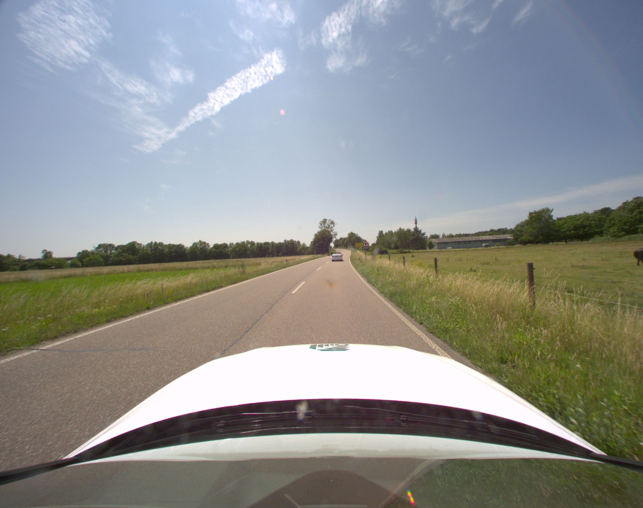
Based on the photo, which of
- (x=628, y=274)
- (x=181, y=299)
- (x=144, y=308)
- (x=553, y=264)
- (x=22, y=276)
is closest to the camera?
(x=144, y=308)

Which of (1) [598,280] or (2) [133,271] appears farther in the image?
(2) [133,271]

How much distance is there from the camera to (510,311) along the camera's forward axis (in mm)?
5439

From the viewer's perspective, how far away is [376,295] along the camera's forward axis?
27.9 feet

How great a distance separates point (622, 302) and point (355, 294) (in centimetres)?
847

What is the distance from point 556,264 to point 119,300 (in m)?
29.0

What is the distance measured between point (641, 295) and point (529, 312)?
7.67 metres

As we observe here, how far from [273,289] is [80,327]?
19.8 ft

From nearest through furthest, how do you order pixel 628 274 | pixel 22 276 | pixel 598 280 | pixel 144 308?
pixel 144 308 < pixel 598 280 < pixel 628 274 < pixel 22 276

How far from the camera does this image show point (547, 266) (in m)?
19.5

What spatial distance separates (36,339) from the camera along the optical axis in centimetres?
430

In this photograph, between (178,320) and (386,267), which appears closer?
(178,320)

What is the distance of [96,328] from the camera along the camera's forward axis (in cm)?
512

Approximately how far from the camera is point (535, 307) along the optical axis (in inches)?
196

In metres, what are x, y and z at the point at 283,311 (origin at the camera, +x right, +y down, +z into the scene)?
(-1.12, 1.54, 6.33)

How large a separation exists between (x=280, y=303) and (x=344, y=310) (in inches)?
82.2

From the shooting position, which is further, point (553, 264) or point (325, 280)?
point (553, 264)

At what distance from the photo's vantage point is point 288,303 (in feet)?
24.2

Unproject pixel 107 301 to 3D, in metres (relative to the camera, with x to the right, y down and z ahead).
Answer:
(-6.71, 1.50, 7.37)

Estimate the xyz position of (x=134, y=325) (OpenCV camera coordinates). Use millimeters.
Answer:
(-4145, 1555, 5206)

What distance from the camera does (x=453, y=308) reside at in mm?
4930

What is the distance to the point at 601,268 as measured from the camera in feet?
55.6

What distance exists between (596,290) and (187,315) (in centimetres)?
1488
